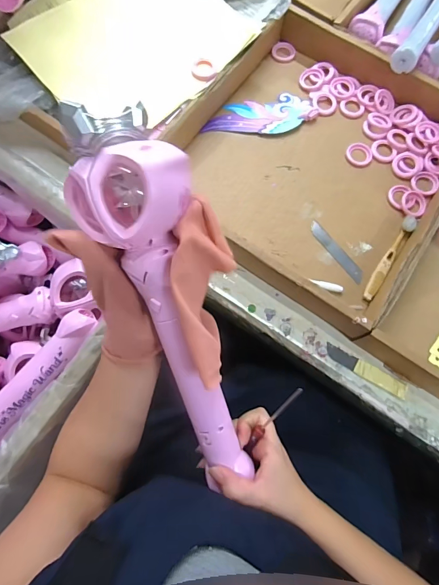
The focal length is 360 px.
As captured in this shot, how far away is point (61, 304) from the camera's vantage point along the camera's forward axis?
18.49 inches

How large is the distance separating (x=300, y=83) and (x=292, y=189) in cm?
19.1

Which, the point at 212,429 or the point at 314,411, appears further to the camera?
the point at 314,411

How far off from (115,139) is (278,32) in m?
0.462

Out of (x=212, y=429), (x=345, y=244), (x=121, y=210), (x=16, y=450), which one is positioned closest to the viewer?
(x=121, y=210)

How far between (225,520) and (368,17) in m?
0.689

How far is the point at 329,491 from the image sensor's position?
49.0 cm

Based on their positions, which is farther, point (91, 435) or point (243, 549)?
point (91, 435)

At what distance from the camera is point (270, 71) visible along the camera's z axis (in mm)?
574

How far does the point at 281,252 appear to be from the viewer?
483 mm

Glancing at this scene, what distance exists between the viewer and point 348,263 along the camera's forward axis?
480 mm

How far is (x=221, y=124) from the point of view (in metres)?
0.531

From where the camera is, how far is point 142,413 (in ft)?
1.240

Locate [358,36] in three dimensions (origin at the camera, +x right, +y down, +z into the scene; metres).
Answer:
(0.210, -0.386, 0.545)

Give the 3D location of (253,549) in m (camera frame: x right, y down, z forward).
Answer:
(0.025, 0.192, 0.271)

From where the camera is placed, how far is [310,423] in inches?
20.37

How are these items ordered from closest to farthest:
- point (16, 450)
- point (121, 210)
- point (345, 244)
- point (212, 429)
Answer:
point (121, 210) → point (212, 429) → point (16, 450) → point (345, 244)

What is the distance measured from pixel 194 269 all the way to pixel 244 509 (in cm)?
21.7

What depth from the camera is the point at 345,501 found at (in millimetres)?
482

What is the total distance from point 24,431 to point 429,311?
49.8 cm

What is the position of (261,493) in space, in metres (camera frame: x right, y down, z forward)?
(0.038, 0.185, 0.333)

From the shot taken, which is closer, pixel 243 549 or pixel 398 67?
pixel 243 549

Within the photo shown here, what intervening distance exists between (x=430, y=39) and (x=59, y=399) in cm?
69.0
